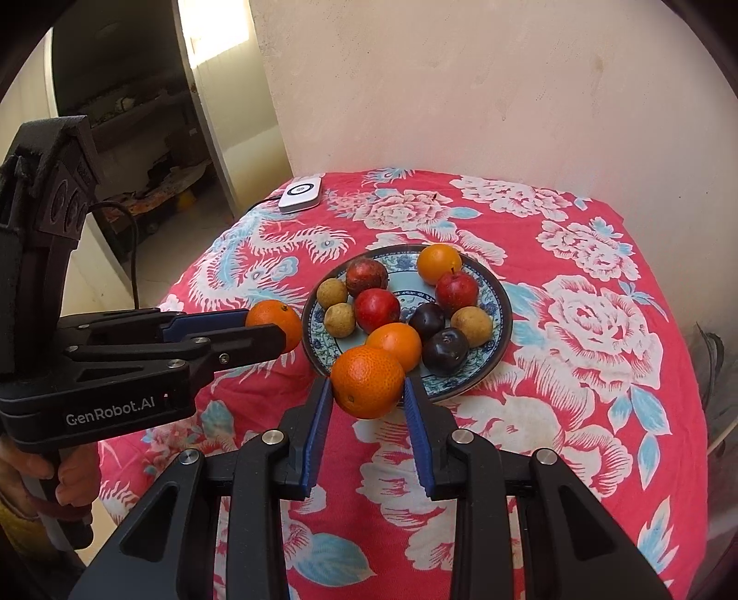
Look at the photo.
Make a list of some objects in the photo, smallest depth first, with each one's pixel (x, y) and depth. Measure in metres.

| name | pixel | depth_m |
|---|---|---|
| dark purple plum | [448, 350] | 0.151 |
| dark purple plum | [428, 318] | 0.172 |
| blue patterned plate | [322, 349] | 0.190 |
| white electronic device | [301, 194] | 0.380 |

